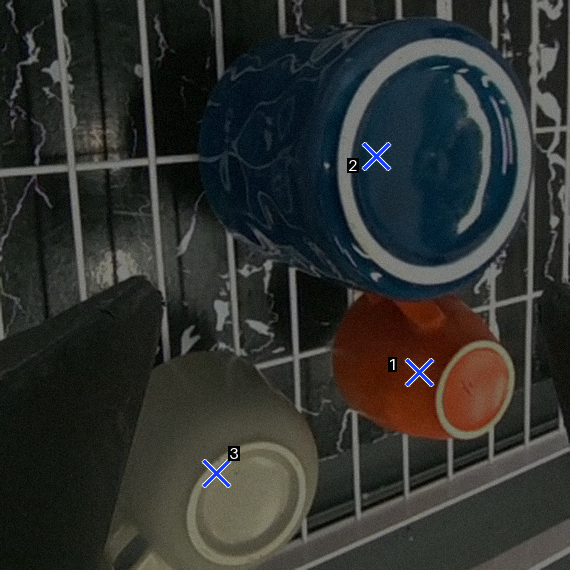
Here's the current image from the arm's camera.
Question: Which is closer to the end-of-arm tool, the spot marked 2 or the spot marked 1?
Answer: The spot marked 2 — that one's closer.

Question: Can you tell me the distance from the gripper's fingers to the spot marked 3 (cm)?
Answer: About 8.7 centimetres straight-line.

